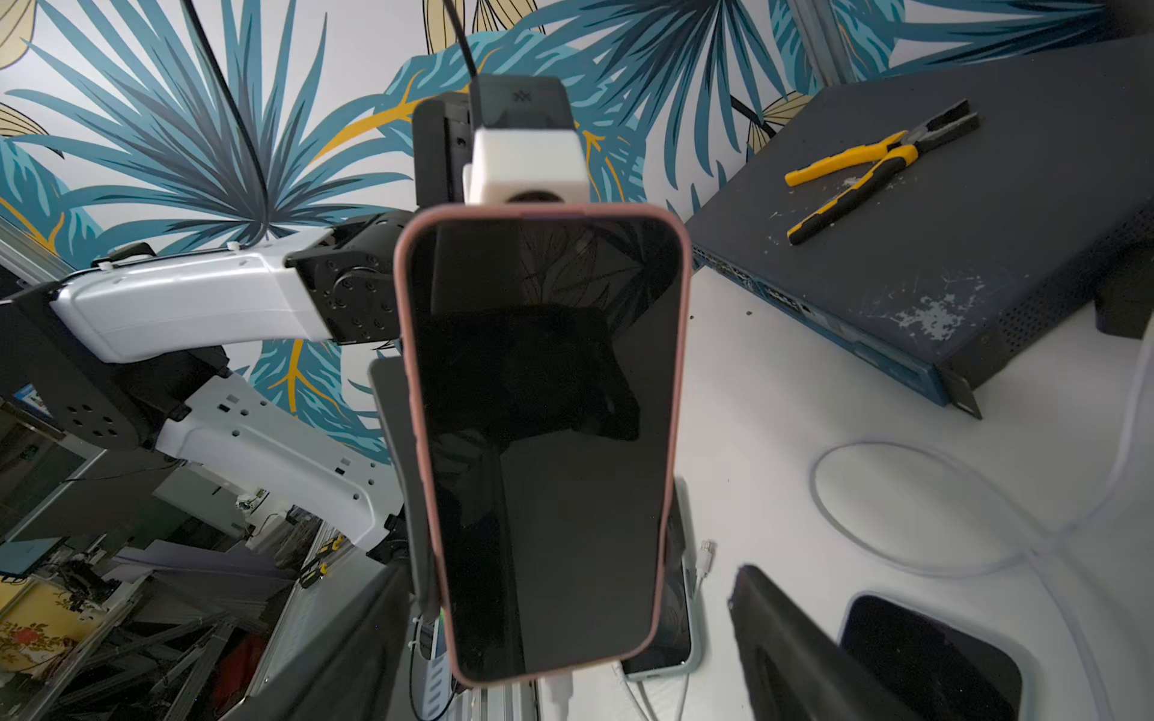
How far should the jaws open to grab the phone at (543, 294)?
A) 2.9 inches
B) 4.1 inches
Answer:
A
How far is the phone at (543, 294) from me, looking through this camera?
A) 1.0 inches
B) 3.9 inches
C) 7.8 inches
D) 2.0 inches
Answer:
B
